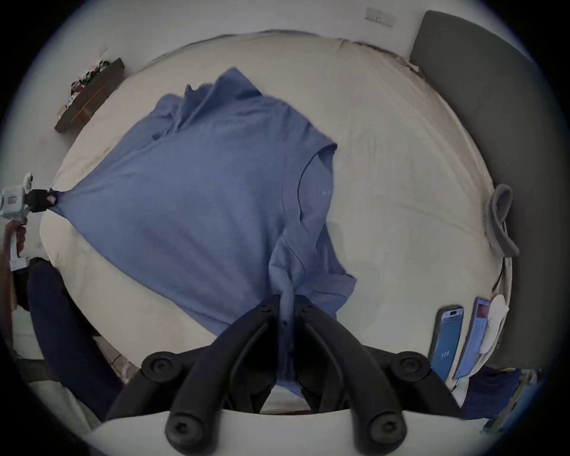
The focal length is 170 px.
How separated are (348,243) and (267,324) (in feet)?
0.468

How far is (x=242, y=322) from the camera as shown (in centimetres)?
7.7

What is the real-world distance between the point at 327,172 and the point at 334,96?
8.56 inches

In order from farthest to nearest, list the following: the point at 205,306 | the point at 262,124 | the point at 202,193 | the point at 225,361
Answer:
the point at 262,124
the point at 202,193
the point at 205,306
the point at 225,361

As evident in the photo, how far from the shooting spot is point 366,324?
0.162 meters

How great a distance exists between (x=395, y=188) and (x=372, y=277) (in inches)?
5.26

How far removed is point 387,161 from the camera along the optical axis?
22.4cm

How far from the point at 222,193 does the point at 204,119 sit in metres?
0.167

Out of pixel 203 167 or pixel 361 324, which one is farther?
pixel 203 167

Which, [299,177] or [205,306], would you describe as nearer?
[205,306]

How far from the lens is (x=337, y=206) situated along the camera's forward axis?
200 mm

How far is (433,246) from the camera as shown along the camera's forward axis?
7.29 inches

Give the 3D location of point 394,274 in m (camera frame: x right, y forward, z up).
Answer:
(0.136, 0.177, -0.057)

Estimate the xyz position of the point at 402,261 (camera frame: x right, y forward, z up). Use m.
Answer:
(0.151, 0.181, -0.043)

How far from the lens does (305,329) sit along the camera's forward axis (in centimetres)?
7.2

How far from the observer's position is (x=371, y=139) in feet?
0.773

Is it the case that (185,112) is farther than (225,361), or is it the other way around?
(185,112)

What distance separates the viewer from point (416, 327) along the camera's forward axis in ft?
0.507

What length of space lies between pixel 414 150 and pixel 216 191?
346mm

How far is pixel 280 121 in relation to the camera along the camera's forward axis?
0.755 ft

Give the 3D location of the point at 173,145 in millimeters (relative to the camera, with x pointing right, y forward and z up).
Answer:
(-186, 221, 140)

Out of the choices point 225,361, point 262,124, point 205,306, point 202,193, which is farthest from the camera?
point 262,124

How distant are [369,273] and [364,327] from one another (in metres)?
0.065
